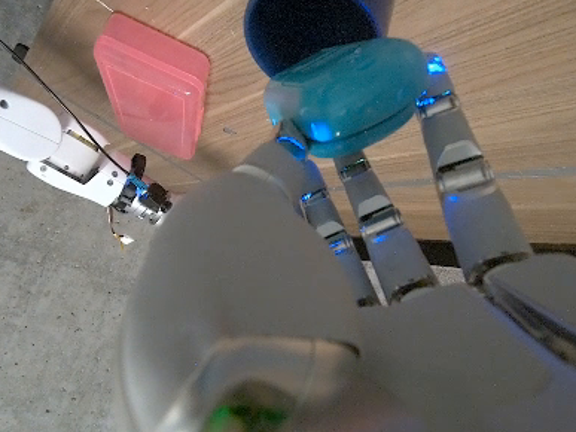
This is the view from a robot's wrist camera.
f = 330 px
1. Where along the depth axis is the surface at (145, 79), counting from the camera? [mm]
about 368 mm
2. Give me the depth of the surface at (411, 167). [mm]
about 492 mm
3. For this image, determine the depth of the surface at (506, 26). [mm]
about 270 mm
